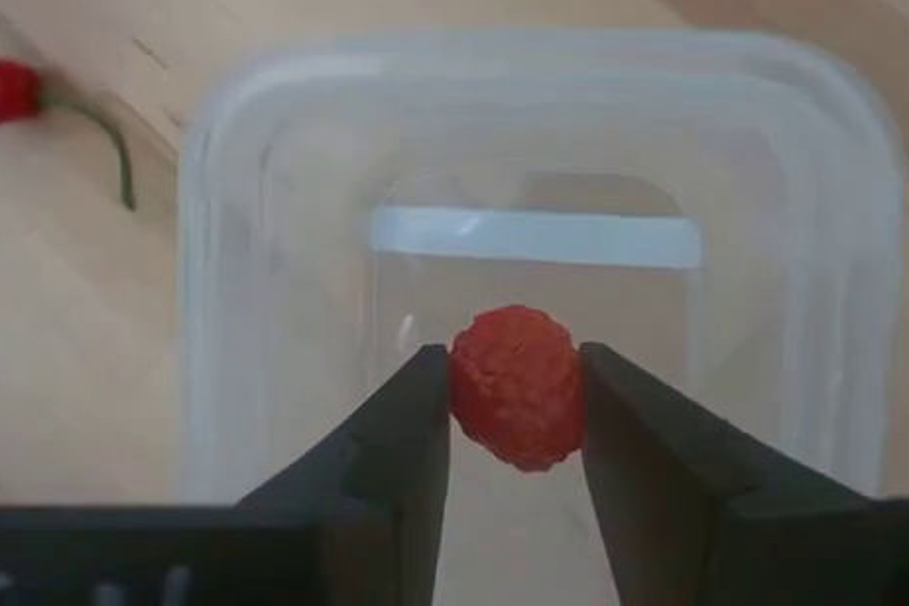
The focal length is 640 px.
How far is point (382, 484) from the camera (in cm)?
6.1
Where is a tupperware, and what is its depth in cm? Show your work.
Pixel: (542, 252)
Opposite edges: (181, 270), (897, 257)
Span in pixels = sqrt((897 - 181)**2 + (270 - 257)**2) = 716 px
Physical span ~ 18.5 cm
Depth = focal length * physical span / span in pixels = 640 * 18.5 / 716 = 16.5 cm
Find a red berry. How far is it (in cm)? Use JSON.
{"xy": [516, 386], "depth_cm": 9.9}
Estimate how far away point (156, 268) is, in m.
0.186
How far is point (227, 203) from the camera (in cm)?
17.9
